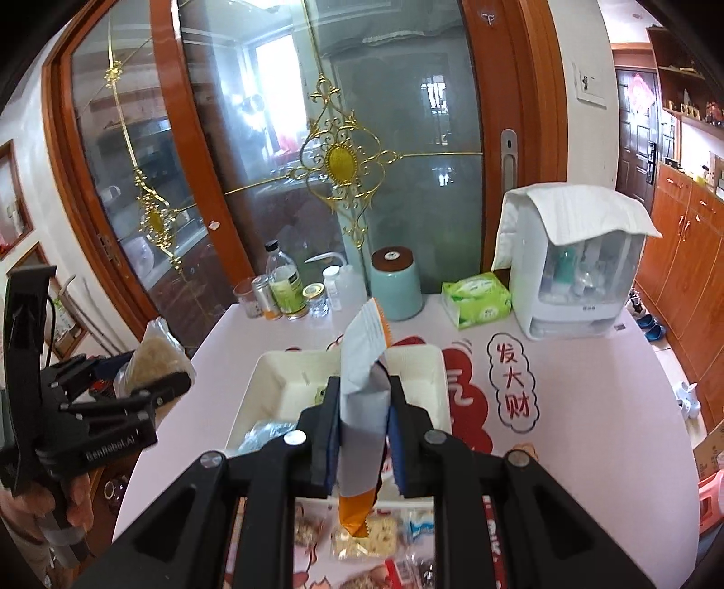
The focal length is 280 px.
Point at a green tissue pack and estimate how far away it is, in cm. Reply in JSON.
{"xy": [478, 299], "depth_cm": 52.2}
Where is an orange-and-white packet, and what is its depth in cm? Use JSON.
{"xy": [363, 381], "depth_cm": 9.1}
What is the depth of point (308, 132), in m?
0.476
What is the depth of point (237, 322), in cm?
71.3
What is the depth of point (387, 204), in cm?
56.9
